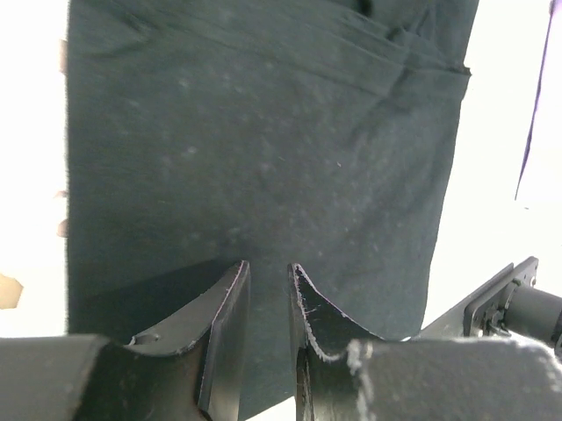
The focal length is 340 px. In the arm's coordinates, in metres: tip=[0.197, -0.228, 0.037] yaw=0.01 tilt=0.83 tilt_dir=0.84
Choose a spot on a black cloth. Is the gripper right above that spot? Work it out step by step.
Black cloth: pixel (272, 133)
Spot straight below the gripper: (244, 256)
Offset right in the picture ≈ 0.017 m
Offset up in the picture ≈ 0.057 m
Picture right, in the arm's axes = (cos(yaw), sin(yaw)) = (cos(0.01), sin(0.01)) = (1.000, 0.010)
Picture up, in the arm's axes = (-sin(yaw), cos(yaw)) = (-0.010, 1.000)
Move = offset right × picture right + offset up × picture up = 0.017 × (1.000, 0.010) + 0.057 × (-0.010, 1.000) = (0.016, 0.057) m
Goal = tip + move = (0.197, -0.228) + (0.016, 0.057) = (0.213, -0.171) m
Length of the move = √(0.016² + 0.057²) = 0.059 m
Lined up (within 0.02 m)? 0.059 ≥ 0.02, so no
